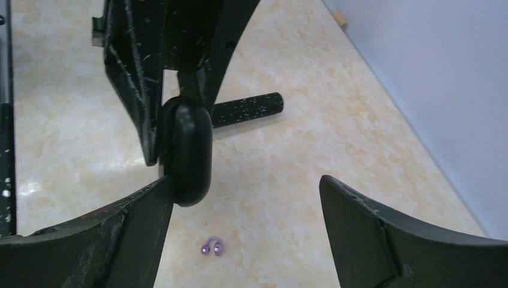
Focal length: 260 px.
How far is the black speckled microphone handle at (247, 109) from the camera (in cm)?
43.7
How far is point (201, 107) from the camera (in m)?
0.153
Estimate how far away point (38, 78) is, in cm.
41.7
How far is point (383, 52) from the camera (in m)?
0.627
